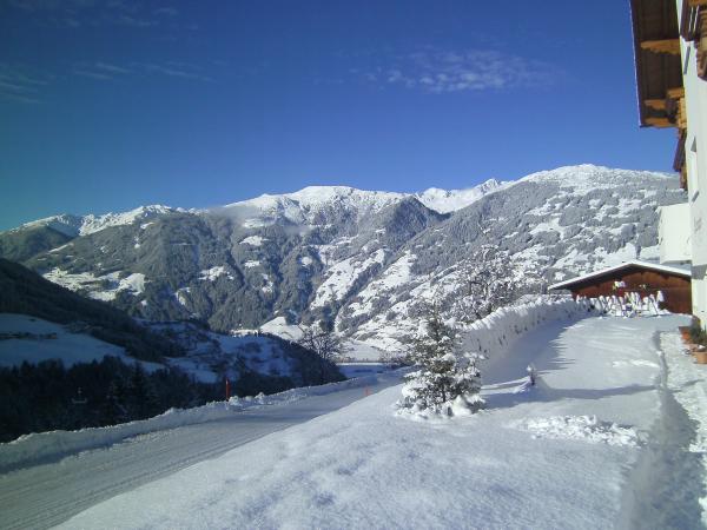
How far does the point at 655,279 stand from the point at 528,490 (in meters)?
38.8

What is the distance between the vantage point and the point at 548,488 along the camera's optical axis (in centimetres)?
535

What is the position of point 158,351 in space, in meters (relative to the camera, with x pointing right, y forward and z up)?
(-17.08, 46.31, -7.59)

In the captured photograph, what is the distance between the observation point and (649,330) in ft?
72.8

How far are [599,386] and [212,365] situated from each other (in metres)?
43.6

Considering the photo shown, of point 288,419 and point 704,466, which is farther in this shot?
point 288,419

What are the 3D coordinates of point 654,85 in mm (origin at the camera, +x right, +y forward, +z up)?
(9148, 16062, 5460)

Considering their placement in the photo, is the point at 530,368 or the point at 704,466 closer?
the point at 704,466

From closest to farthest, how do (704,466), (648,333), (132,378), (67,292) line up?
(704,466), (648,333), (132,378), (67,292)

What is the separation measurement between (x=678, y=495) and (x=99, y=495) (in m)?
7.21

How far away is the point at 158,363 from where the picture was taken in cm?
4031

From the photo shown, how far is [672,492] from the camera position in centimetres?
538

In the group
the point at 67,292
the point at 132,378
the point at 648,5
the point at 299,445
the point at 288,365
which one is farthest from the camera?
the point at 288,365

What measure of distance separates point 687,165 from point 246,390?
39.1 m

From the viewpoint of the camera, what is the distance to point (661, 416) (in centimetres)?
841

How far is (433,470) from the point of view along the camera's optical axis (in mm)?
6098

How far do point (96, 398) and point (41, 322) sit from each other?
42.9ft

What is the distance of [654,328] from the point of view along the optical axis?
2345 cm

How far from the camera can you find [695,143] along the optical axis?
12.1 metres

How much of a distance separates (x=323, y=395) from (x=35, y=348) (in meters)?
19.5

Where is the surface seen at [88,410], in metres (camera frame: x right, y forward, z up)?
(-12.36, 24.70, -6.80)

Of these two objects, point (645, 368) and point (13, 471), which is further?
point (645, 368)

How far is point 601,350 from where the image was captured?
1642 cm
